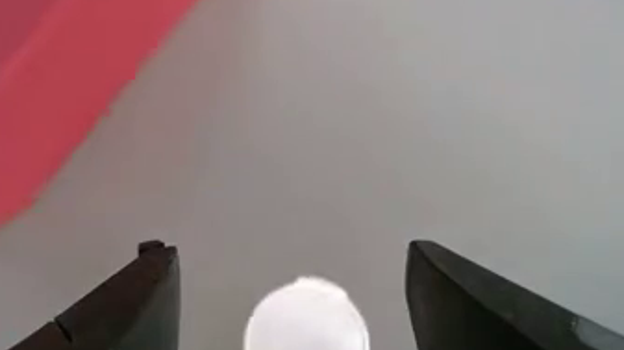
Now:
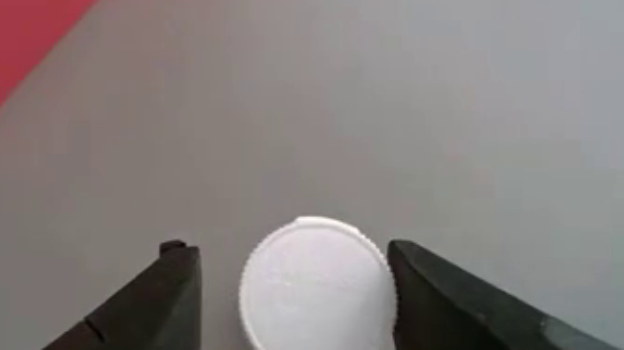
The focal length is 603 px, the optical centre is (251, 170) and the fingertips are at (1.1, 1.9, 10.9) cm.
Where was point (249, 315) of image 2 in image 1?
out of view
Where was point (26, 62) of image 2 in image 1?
[79, 139]
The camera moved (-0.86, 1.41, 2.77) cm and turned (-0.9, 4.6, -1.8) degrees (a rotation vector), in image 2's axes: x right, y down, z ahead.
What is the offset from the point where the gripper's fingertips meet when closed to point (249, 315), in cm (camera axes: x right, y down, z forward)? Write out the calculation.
Match in image 1: out of view, so can't triangulate
Depth ≈ 10.0 cm
Right of the camera = (x - centre x) · depth / focal length = (249 - 251) · 10.0 / 603 = 0.0 cm
Down from the camera = (y - centre y) · depth / focal length = (315 - 170) · 10.0 / 603 = 2.4 cm
Offset = (right, down, depth) - fingertips = (0.0, 2.4, 10.0) - (1.1, 1.9, 10.9) = (-1.1, 0.5, -0.9) cm
Between the fingers? yes
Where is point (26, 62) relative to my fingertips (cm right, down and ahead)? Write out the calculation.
Match in image 1: (79, 139)
Lens distortion: small
Corrected for the turn = (79, 139) rotated by (0.9, -4.6, 1.8) degrees = (26, 122)
Parallax in y = 122 - 62 = 60 px
Pixels from centre = 122 - 170 = -48 px
Depth = (focal length · move down - pixels from centre · move ahead) / parallax = (603 · 1.41 - (-48) · 2.77) / 60 = (850.23 - (-132.96)) / 60 = 983.19 / 60 = 16.4 cm
Right of the camera = (x - centre x) · depth / focal length = (26 - 251) · 16.4 / 603 = -6.1 cm
Down from the camera = (y - centre y) · depth / focal length = (62 - 170) · 16.4 / 603 = -2.9 cm
Offset = (right, down, depth) - fingertips = (-6.1, -2.9, 16.4) - (1.1, 1.9, 10.9) = (-7.2, -4.8, 5.5) cm
Between the fingers? no
